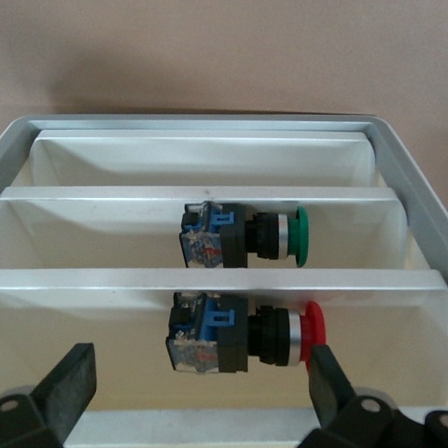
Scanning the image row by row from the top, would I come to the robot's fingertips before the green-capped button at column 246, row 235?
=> no
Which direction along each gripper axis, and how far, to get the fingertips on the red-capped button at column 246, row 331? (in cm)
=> right: 2, up: 1, forward: 2
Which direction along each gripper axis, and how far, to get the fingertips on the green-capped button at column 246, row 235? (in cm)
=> right: 2, up: 5, forward: 6
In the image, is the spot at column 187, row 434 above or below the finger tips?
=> below
